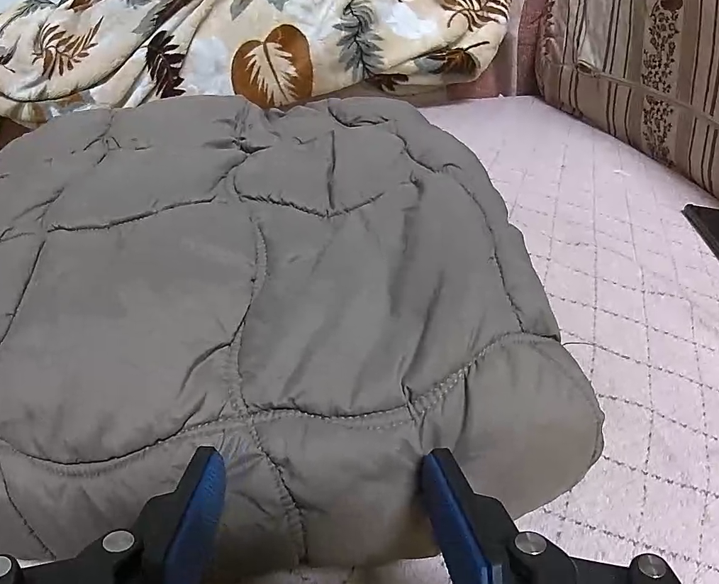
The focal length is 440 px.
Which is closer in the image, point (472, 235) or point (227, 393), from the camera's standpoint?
point (227, 393)

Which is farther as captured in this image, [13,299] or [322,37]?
[322,37]

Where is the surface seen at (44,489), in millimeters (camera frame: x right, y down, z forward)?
(-98, 60, 100)

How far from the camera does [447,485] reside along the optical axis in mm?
93

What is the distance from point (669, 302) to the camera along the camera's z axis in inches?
9.16

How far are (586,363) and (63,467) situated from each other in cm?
23.1

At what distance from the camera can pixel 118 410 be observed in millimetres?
112

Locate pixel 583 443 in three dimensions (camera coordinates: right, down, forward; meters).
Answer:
(0.072, 0.045, 0.119)

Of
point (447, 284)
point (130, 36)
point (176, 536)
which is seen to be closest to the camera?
point (176, 536)

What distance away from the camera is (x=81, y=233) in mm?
154

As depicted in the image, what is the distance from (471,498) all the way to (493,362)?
45mm

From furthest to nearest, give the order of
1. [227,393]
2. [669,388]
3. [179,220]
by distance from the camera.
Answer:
[669,388]
[179,220]
[227,393]

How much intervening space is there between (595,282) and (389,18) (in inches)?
18.67

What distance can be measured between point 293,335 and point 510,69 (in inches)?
26.81

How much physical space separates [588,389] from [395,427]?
65 millimetres

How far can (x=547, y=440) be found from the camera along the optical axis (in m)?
0.11

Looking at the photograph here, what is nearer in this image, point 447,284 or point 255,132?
point 447,284

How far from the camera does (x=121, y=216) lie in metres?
0.16

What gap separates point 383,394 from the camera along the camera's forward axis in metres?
0.12

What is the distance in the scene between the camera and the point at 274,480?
0.349 feet

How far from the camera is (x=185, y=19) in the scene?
484 mm

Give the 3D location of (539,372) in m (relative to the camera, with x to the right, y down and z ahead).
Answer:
(0.054, 0.023, 0.122)

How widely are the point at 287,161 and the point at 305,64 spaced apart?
374mm
